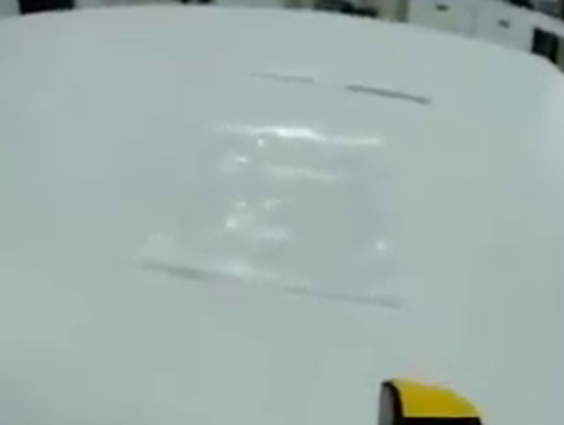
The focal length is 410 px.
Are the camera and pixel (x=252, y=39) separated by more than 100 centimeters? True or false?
False.
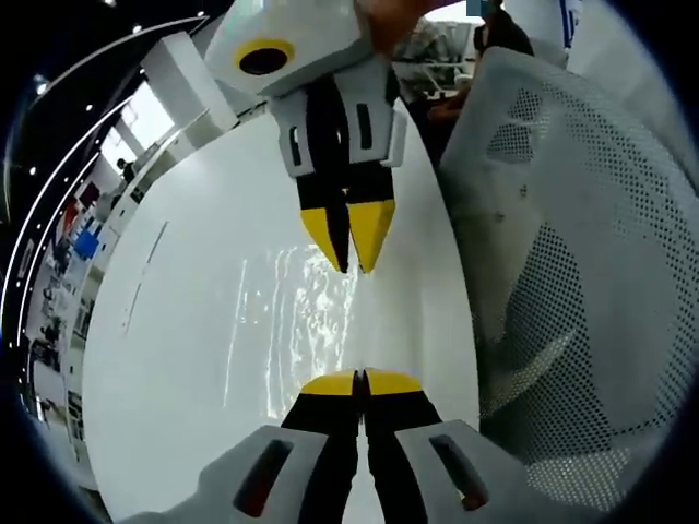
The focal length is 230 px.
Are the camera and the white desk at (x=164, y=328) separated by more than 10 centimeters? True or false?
True.
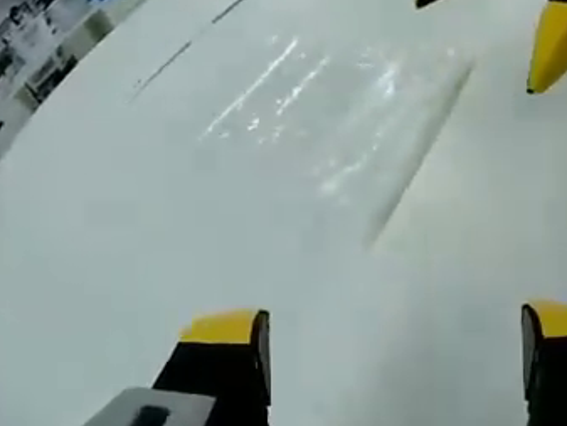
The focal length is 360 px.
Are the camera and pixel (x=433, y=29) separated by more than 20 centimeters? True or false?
True.
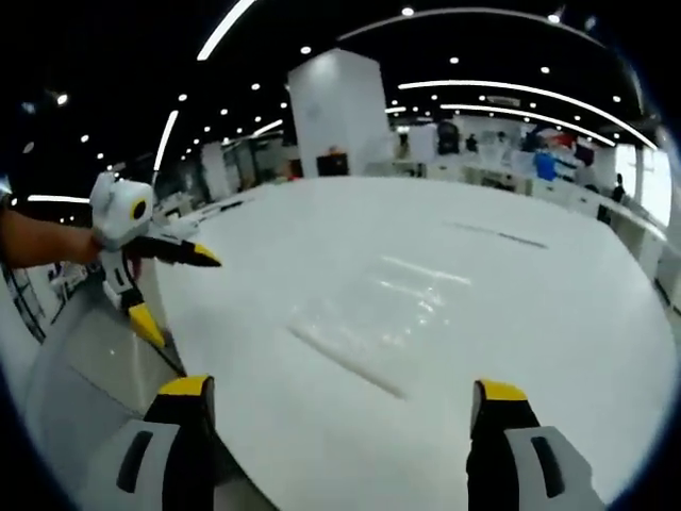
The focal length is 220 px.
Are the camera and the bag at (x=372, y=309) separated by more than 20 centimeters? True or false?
True.
